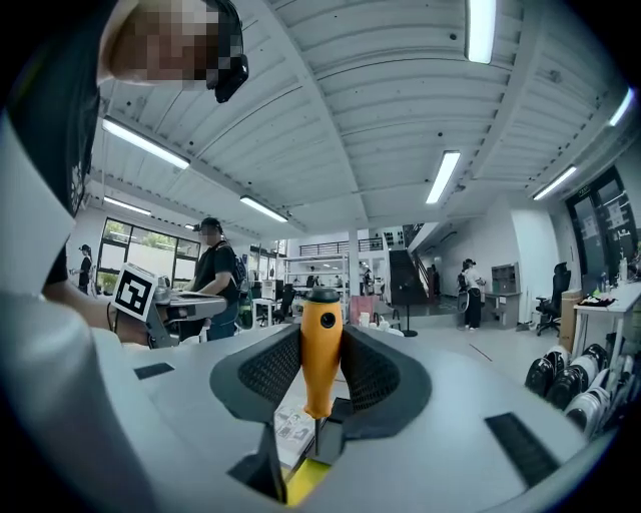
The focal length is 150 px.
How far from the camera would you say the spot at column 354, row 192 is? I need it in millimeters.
Approximately 2549 mm.
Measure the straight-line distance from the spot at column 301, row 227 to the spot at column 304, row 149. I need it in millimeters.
Approximately 3007 mm.
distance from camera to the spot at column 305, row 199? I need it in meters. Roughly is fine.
Approximately 3.24 m.
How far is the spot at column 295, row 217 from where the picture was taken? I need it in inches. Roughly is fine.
Approximately 168 in.
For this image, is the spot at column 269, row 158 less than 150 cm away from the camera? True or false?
False.
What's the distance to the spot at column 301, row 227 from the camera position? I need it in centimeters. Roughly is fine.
Approximately 479 cm.
